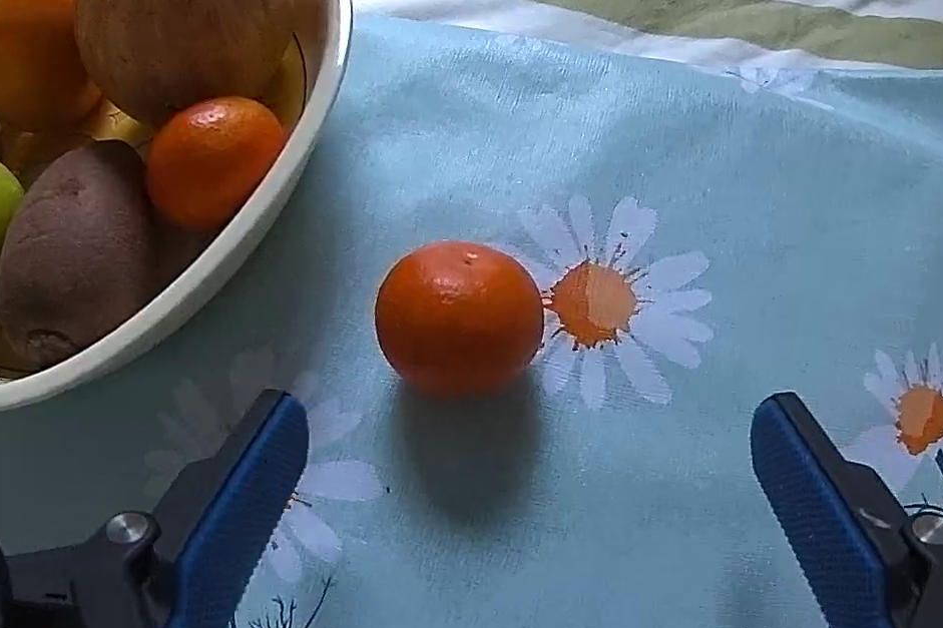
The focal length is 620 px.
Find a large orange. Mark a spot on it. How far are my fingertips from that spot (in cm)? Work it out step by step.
Where the fingertips would meet: pixel (530, 406), depth ≈ 12.9 cm
Large orange: pixel (459, 318), depth ≈ 12.2 cm
Forward = object depth - fingertip depth = 12.2 - 12.9 = -0.7 cm
Right of the fingertips ≈ -1.4 cm
Down from the fingertips ≈ -2.0 cm
Total distance = sqrt(forward^2 + right^2 + down^2) = sqrt((-0.7)^2 + (-1.4)^2 + (-2.0)^2) = 2.5 cm
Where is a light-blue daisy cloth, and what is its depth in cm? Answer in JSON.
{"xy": [531, 620], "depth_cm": 11.6}
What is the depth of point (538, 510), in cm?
12.9
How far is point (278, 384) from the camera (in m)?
0.142
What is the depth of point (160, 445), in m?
0.132
